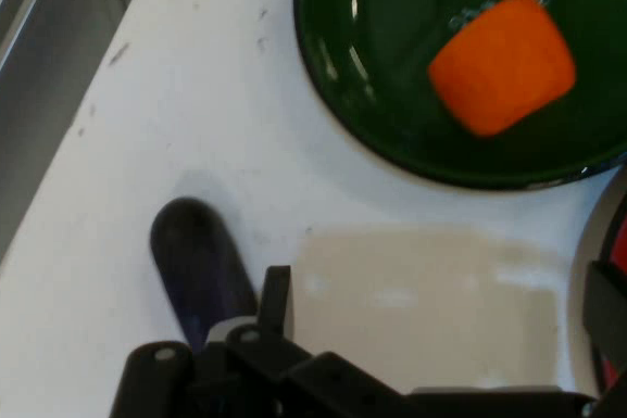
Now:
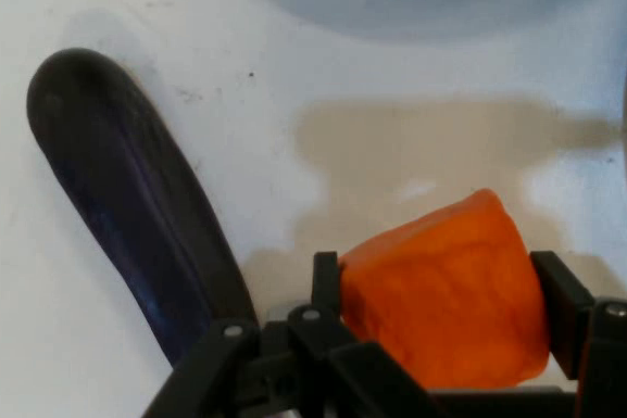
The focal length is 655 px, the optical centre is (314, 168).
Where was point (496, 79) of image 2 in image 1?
[483, 259]
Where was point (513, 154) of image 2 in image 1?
[491, 314]
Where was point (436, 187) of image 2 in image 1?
[435, 331]
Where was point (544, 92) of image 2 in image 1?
[516, 273]
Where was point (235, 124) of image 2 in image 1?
[293, 264]
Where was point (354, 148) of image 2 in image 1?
[378, 293]
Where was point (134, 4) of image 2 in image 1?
[232, 169]
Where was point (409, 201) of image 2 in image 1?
[414, 338]
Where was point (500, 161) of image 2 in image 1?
[482, 318]
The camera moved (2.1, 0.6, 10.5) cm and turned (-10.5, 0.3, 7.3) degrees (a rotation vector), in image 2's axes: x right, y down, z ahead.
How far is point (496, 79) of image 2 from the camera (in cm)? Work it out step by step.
Match in image 1: (483, 259)
Lens distortion: small
With the camera's turn undone = (483, 259) rotated by (10.5, -0.3, -7.3) degrees = (481, 117)
Shift in y = 117 - 79 = 38 px
Pixels from centre = 117 - 168 = -51 px
Depth = (focal length * move down - pixels from centre * move ahead) / shift = (655 * 0.6 - (-51) * 10.5) / 38 = (393 - (-535.5)) / 38 = 928.5 / 38 = 24.4 cm
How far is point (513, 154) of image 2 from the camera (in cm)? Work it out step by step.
Match in image 1: (491, 314)
Lens distortion: small
With the camera's turn undone = (491, 314) rotated by (10.5, -0.3, -7.3) degrees = (493, 169)
Shift in x = 493 - 513 = -20 px
Pixels from centre = 493 - 314 = 179 px
Depth = (focal length * move right - pixels from centre * move ahead) / shift = (655 * 2.1 - 179 * 10.5) / (-20) = (1375.5 - 1879.5) / (-20) = -504 / (-20) = 25.2 cm
